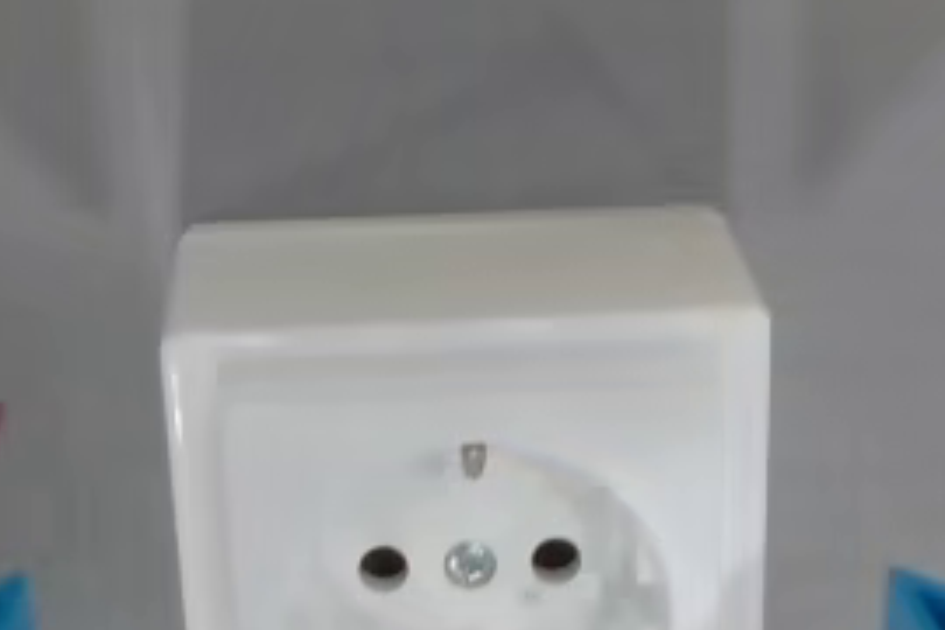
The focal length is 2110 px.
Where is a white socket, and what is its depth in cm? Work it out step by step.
Location: (467, 442)
Opposite edges: (179, 550), (763, 527)
Size in pixels = sqrt((763 - 179)^2 + (550 - 527)^2) = 584 px
Real size ≈ 5.9 cm
Distance from the camera = focal length * real size / size in pixels = 2110 * 5.9 / 584 = 21.3 cm
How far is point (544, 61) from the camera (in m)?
0.243
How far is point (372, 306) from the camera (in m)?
0.214
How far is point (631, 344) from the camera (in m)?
0.207
